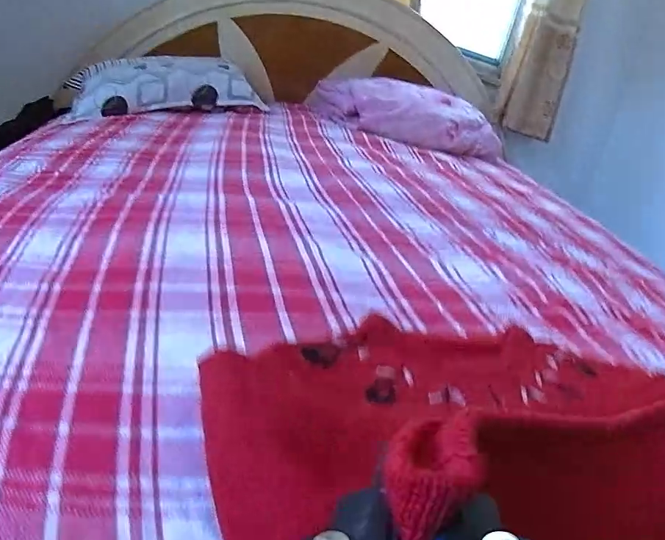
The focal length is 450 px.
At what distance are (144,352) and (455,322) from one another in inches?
11.05

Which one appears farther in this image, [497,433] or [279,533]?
[279,533]

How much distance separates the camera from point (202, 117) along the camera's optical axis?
3.870 feet

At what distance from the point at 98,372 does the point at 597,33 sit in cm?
236.7

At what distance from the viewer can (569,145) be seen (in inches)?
77.02

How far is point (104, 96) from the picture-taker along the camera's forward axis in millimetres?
1069

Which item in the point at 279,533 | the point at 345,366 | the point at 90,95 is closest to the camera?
the point at 279,533

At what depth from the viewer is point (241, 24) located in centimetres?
149.6

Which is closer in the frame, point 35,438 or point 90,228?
point 35,438

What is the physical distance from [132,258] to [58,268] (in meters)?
0.078

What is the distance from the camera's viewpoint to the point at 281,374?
27.1 cm

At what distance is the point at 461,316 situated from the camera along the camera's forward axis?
1.411 ft

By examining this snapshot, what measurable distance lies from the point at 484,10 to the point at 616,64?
0.757m

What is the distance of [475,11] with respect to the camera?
5.558ft

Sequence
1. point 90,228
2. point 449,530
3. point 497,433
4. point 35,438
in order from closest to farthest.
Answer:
point 449,530, point 497,433, point 35,438, point 90,228

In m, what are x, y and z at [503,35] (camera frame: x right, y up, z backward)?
(0.713, 1.108, -1.755)

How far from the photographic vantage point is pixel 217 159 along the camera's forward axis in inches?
31.01

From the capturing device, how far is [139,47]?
1460 millimetres

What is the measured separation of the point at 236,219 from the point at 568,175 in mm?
2024

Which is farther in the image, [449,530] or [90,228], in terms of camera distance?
[90,228]

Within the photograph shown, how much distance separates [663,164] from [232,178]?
1889mm

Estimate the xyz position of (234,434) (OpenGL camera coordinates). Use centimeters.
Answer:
(-5.3, -8.2, -21.6)

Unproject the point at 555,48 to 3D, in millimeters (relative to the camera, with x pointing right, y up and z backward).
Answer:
(916, 1027, -1642)
